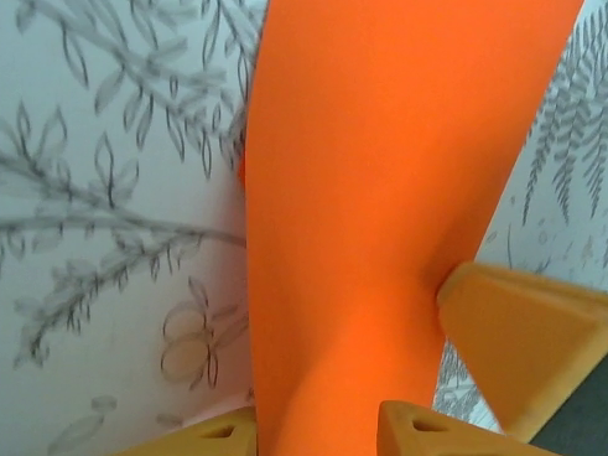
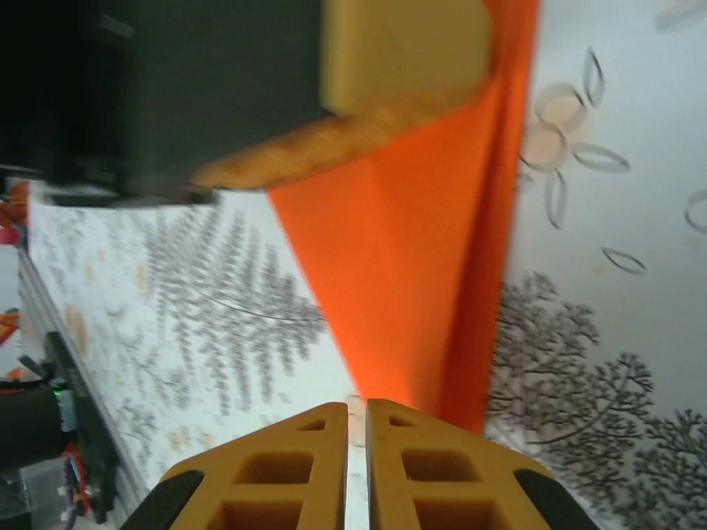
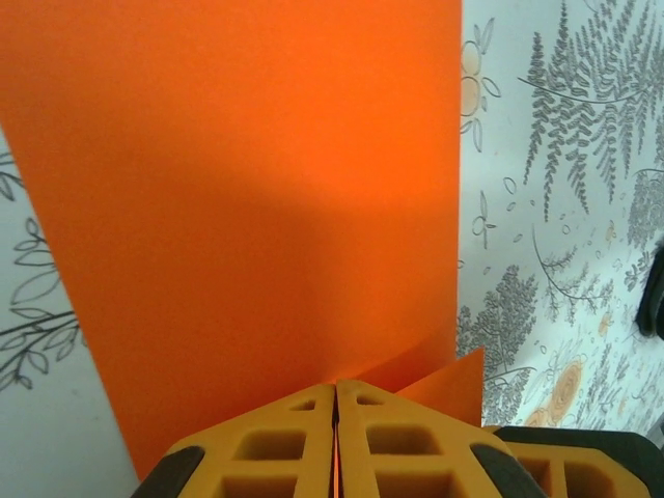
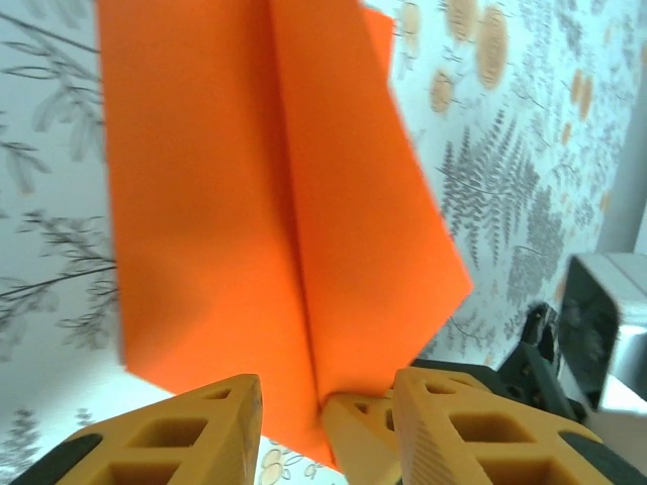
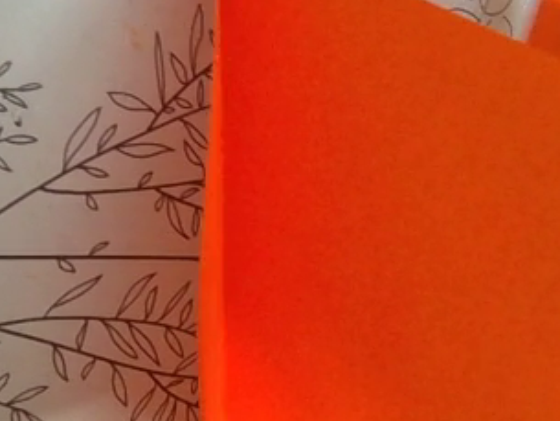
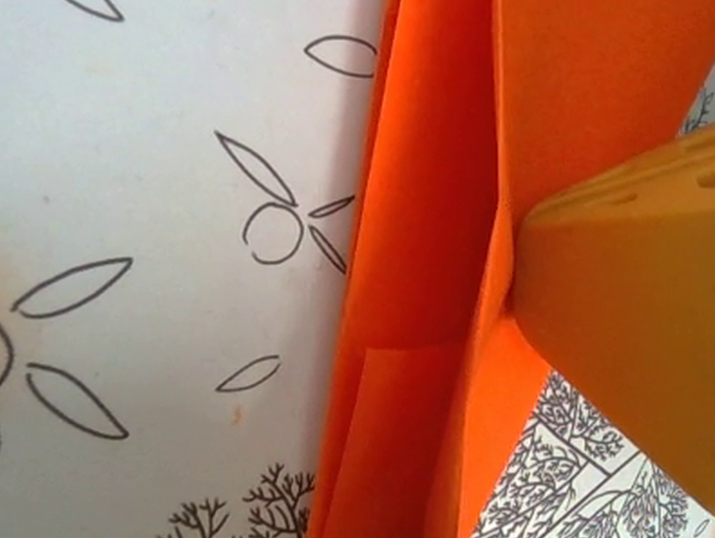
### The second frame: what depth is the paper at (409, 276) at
11.4cm.

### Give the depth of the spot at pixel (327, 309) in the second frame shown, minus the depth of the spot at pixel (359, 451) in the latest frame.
5.6cm.

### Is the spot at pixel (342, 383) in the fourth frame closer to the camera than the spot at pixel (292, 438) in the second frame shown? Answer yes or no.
No.

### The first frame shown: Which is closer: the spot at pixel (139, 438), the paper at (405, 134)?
The spot at pixel (139, 438).

